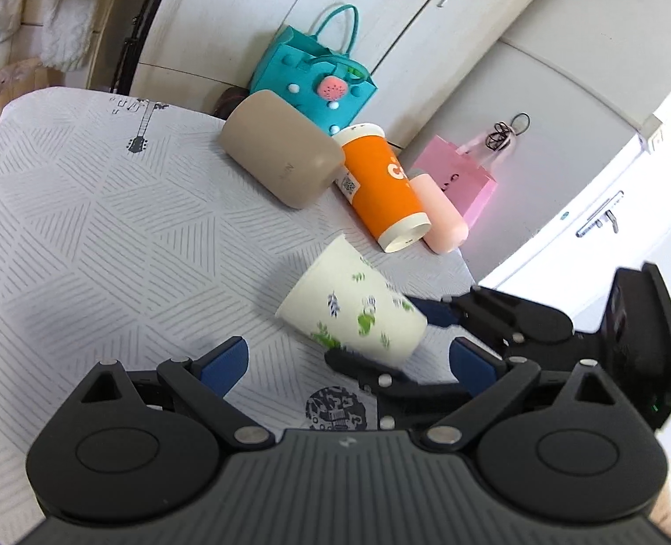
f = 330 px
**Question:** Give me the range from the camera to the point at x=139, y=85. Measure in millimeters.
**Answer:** 685 millimeters.

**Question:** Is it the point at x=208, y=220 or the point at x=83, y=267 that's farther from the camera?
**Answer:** The point at x=208, y=220.

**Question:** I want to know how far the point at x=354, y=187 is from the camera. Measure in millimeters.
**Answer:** 335 millimeters.

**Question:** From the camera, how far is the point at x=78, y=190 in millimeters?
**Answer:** 175 millimeters.

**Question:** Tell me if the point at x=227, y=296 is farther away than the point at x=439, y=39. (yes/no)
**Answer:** No.

